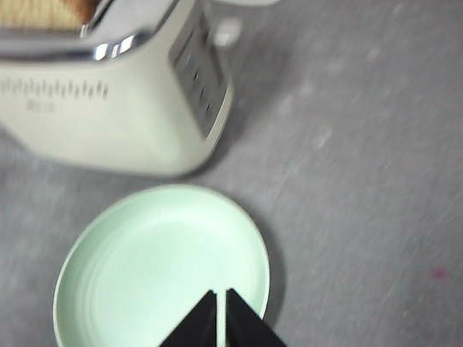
1. Could you work out how far sideways the hand has to go to line up with the plate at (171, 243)?
left: 5 centimeters
2. Could you work out how far sideways the hand has to go to line up with the bread?
left: 14 centimeters
3. Could you work out how far sideways the hand has to go to line up with the toaster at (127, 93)?
left: 7 centimeters
4. Gripper-frame vertical error to the toaster?
up: 4 centimeters
5. Determine if the end effector, advanced 10 centimeters along its pointing direction, would still be short of the plate.
yes
